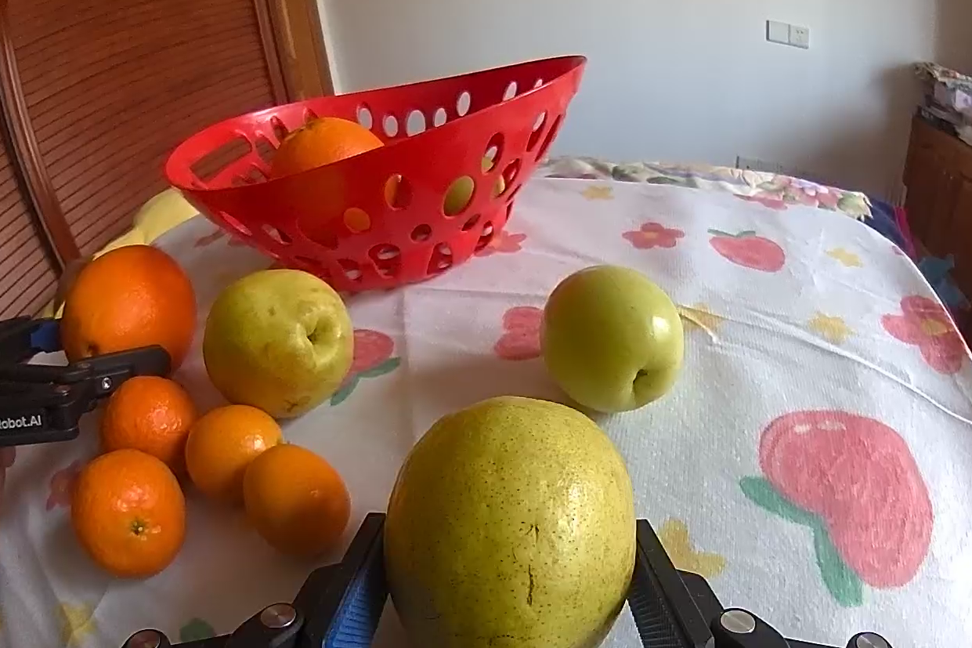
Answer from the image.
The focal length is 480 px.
With view-space z negative in front of the camera, would the green apple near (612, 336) or the pear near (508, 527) have a z of greater magnitude? Answer the pear or the green apple.

the green apple

Imagine walking toward the camera from a point far beyond both objects along its line of sight. Which would you reach first, the pear or the green apple?

the green apple

